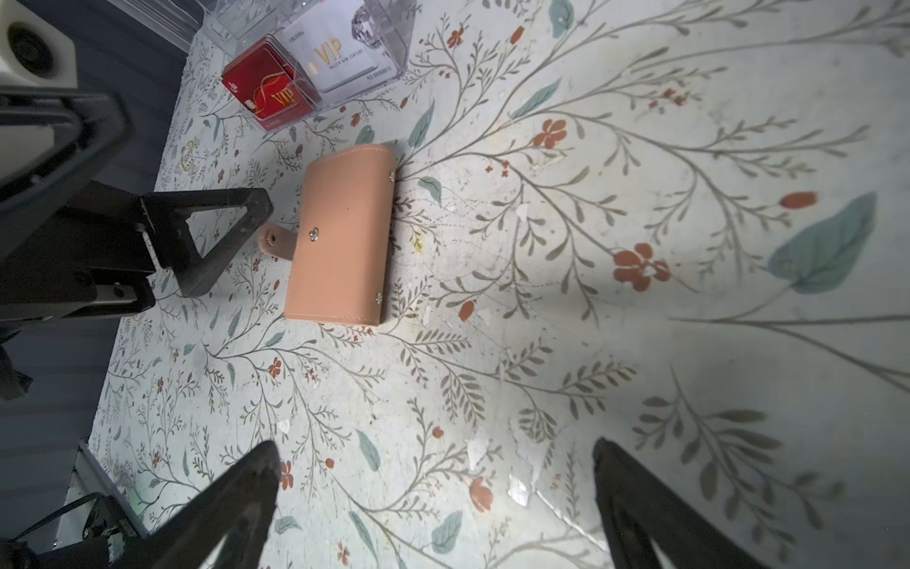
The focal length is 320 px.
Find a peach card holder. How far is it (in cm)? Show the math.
Location: (336, 252)
Edge pixels: (314, 321), (332, 155)
Size in pixels = sqrt((332 - 314)^2 + (321 - 155)^2) = 167 px
True size: about 10.2 cm
Depth = focal length * true size / size in pixels = 320 * 10.2 / 167 = 19.5 cm
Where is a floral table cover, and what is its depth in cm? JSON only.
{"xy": [649, 247], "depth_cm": 12.8}
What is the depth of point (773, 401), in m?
0.101
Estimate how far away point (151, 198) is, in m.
0.203
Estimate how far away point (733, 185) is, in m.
0.117
